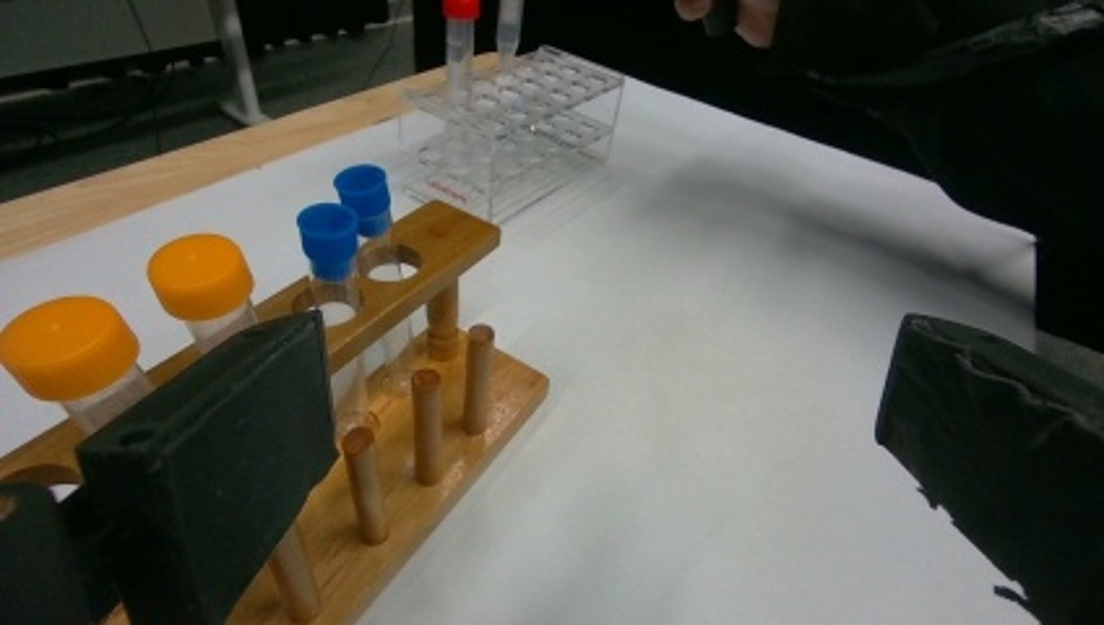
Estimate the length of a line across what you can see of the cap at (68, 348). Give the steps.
Actual size ≈ 2.1 cm
Opposite edges: (45, 302), (90, 393)
Apparent size = sqrt((90 - 45)^2 + (393 - 302)^2) = 102 px
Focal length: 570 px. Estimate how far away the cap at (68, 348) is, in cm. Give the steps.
Depth = focal length * actual size / apparent size = 570 * 2.1 / 102 = 11.7 cm
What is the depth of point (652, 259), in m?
0.378
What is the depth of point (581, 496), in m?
0.241
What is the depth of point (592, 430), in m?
0.267
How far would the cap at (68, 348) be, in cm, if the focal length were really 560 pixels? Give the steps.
Depth = focal length * actual size / apparent size = 560 * 2.1 / 102 = 11.5 cm
